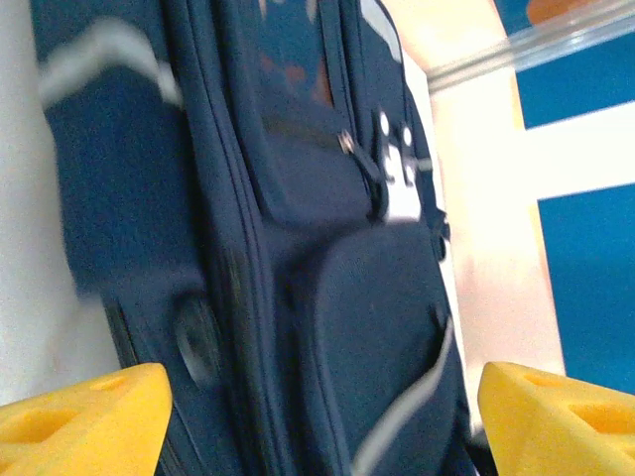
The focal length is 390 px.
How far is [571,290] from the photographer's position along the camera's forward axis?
570 millimetres

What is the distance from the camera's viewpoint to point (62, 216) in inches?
6.28

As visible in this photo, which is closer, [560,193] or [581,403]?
[581,403]

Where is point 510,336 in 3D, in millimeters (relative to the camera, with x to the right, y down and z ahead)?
(304, 157, 613)

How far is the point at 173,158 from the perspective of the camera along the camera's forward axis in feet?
0.480

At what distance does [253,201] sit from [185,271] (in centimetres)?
3.9

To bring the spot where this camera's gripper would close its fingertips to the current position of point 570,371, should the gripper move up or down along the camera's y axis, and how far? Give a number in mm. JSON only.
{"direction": "down", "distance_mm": 163}

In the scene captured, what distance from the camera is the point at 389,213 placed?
0.277 meters

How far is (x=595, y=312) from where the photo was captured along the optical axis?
55.4cm

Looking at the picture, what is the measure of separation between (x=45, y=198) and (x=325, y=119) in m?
0.149

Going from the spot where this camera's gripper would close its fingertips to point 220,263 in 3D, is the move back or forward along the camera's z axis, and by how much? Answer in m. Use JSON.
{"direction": "forward", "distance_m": 0.057}

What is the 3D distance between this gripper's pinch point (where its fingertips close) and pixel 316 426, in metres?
0.085

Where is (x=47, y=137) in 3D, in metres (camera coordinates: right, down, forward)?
(-0.112, -0.041, 0.159)

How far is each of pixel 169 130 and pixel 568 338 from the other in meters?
0.631

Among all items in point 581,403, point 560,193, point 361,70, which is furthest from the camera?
point 560,193

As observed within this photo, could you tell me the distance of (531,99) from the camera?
603mm

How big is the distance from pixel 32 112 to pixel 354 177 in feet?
0.553

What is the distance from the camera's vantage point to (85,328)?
161 millimetres

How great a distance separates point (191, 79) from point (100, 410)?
123mm

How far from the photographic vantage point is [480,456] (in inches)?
8.30

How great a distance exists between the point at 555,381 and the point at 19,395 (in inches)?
6.68

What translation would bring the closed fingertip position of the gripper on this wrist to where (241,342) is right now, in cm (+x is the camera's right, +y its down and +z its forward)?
(-3.1, 0.6, 5.8)

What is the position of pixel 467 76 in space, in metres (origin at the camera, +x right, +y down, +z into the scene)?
(0.248, -0.266, 0.641)

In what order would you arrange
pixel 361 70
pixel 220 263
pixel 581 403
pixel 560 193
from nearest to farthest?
pixel 581 403, pixel 220 263, pixel 361 70, pixel 560 193

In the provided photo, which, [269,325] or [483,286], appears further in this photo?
[483,286]

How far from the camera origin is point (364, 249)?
0.224 m

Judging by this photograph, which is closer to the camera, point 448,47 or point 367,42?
point 367,42
